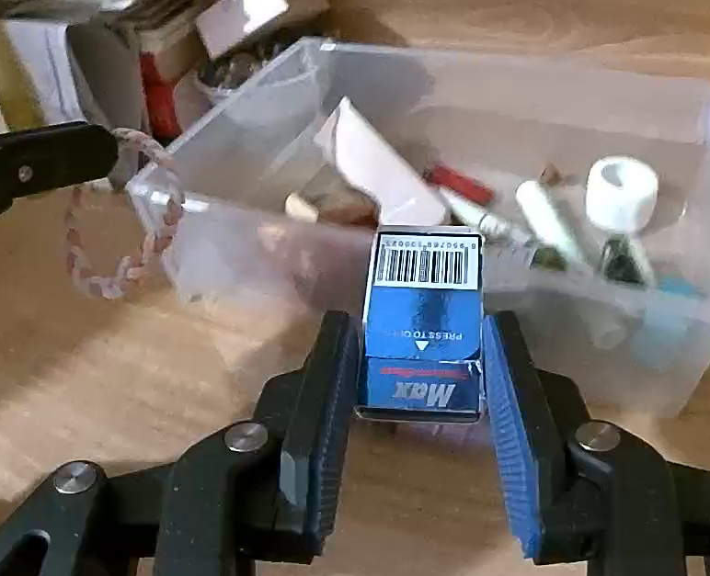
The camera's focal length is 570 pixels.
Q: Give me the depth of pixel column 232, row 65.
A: 0.361 m
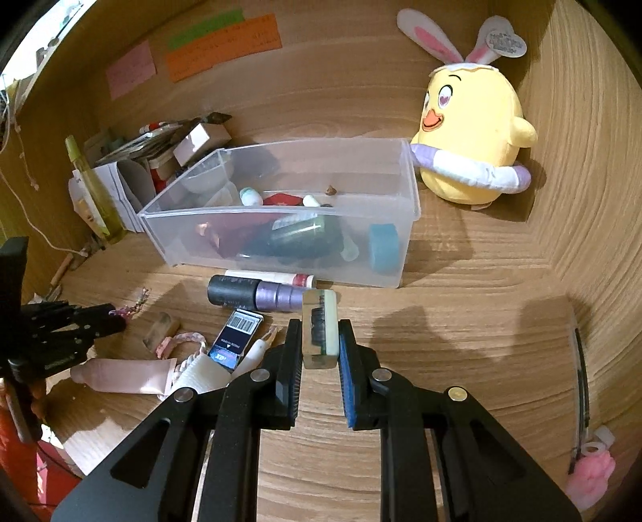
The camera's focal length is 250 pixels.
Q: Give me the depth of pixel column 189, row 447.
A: 0.046 m
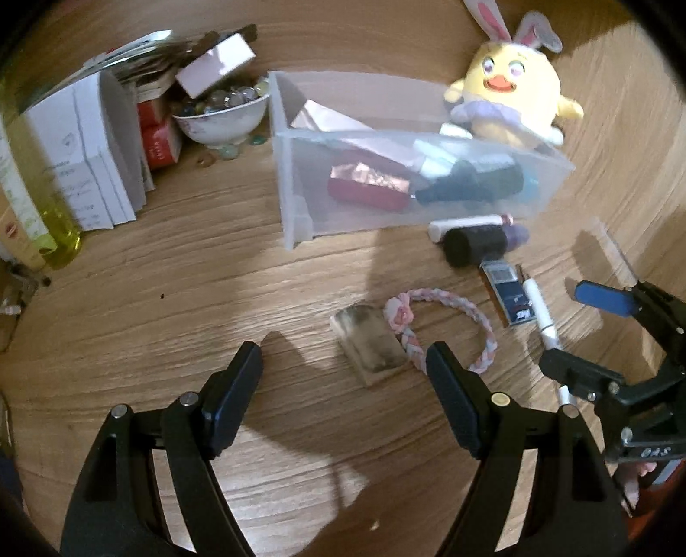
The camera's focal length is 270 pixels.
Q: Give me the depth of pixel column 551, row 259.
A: 0.188 m
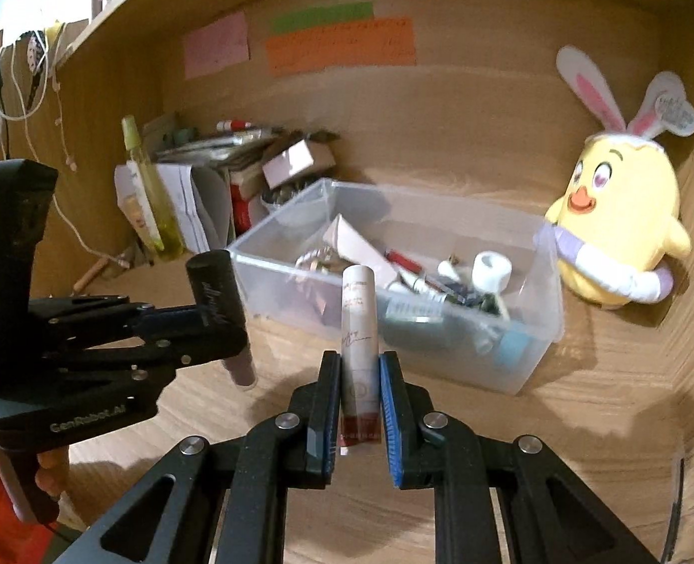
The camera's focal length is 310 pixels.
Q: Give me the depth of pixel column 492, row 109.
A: 0.296 m
